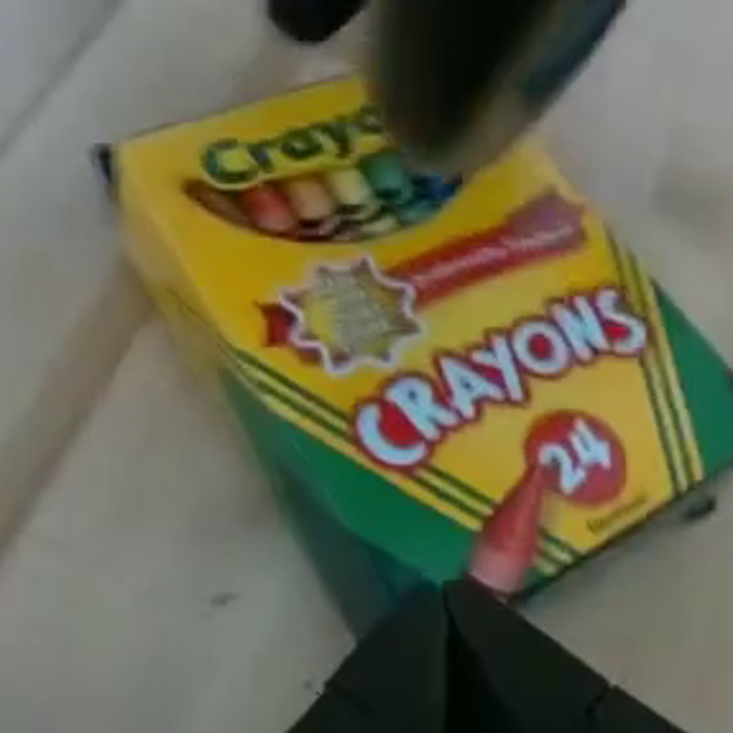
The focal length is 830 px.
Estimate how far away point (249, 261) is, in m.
0.13
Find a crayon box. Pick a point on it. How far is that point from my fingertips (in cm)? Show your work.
Where the fingertips would meet: pixel (444, 613), depth ≈ 11.0 cm
Crayon box: pixel (438, 340), depth ≈ 12.8 cm
Forward = object depth − fingertip depth = 12.8 − 11.0 = 1.8 cm
Right of the fingertips ≈ 0.1 cm
Down from the fingertips ≈ -3.9 cm
Distance = √(forward² + right² + down²) = √(1.8² + 0.1² + (-3.9)²) = 4.3 cm
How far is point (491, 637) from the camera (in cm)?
8.8
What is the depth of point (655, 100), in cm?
20.2
